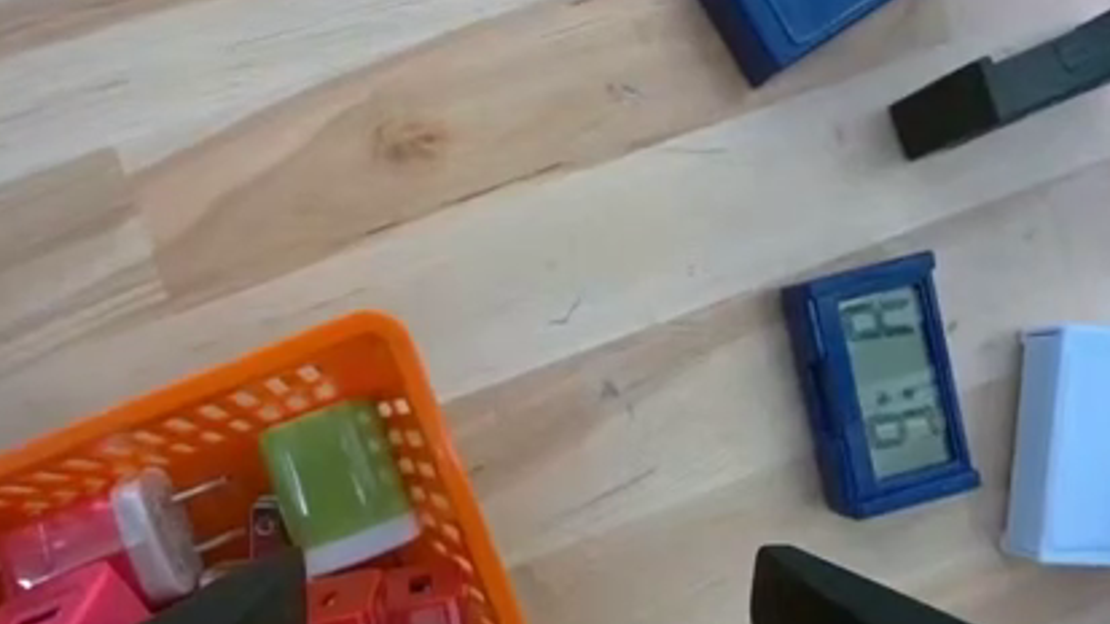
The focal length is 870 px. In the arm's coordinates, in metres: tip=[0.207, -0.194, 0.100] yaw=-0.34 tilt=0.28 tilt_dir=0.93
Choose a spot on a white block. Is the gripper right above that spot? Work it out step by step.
White block: at (1092, 439)
Where the gripper would land: (492, 505)
Offset right in the image ≈ 0.157 m
Offset up in the image ≈ 0.006 m
Image right, in the arm's axes = (cos(yaw), sin(yaw)) = (cos(-0.34), sin(-0.34)) = (0.943, -0.333)
Image up, in the arm's axes = (-sin(yaw), cos(yaw)) = (0.333, 0.943)
Move = offset right * image right + offset up * image up = 0.157 * (0.943, -0.333) + 0.006 * (0.333, 0.943) = (0.150, -0.047) m
New position = tip + move = (0.207, -0.194) + (0.150, -0.047) = (0.357, -0.241) m
Distance to move = sqrt(0.150^2 + (-0.047)^2) = 0.157 m
Lined up (within 0.02 m)? 0.157 >= 0.02, so no
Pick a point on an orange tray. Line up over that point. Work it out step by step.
Orange tray: at (130, 431)
Where the gripper would land: (492, 505)
Offset right in the image ≈ -0.066 m
Offset up in the image ≈ 0.014 m
Image right, in the arm's axes = (cos(yaw), sin(yaw)) = (cos(-0.34), sin(-0.34)) = (0.943, -0.333)
Image up, in the arm's axes = (-sin(yaw), cos(yaw)) = (0.333, 0.943)
Move = offset right * image right + offset up * image up = -0.066 * (0.943, -0.333) + 0.014 * (0.333, 0.943) = (-0.058, 0.035) m
New position = tip + move = (0.207, -0.194) + (-0.058, 0.035) = (0.149, -0.159) m
Distance to move = sqrt((-0.058)^2 + 0.035^2) = 0.068 m
Lined up before the move (within 0.02 m)? 0.068 >= 0.02, so no
